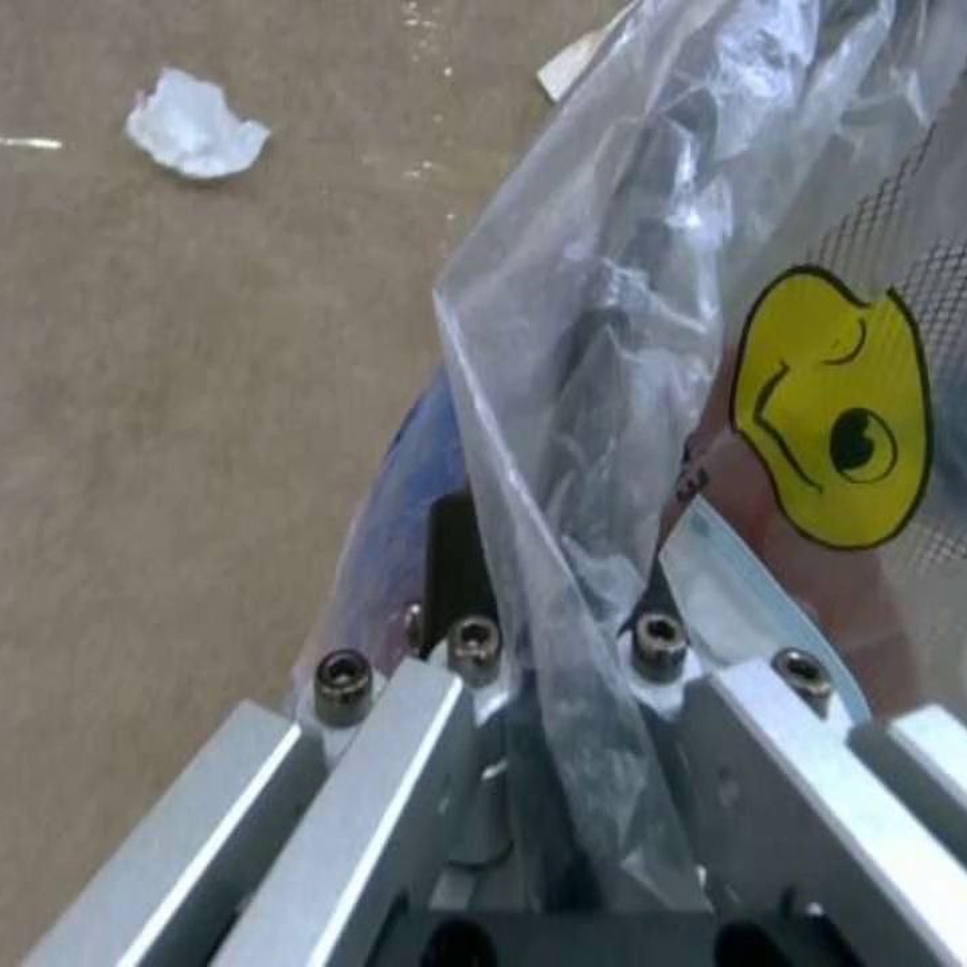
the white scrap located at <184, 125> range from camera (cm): 56.6
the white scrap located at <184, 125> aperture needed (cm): 9.6
